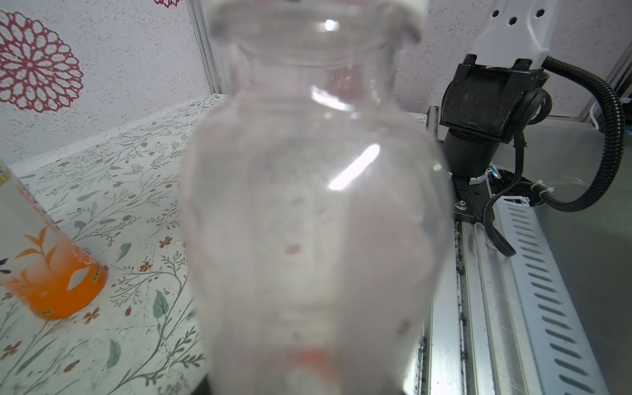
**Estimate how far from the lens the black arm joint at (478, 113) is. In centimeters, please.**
25.2 centimeters

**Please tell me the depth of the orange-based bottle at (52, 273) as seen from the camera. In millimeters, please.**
199 millimeters

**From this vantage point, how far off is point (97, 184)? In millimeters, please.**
391 millimeters

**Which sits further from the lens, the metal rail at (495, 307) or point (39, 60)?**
point (39, 60)

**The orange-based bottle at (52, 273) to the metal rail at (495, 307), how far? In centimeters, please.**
40.1 centimeters

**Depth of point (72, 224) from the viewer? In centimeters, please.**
31.7 centimeters

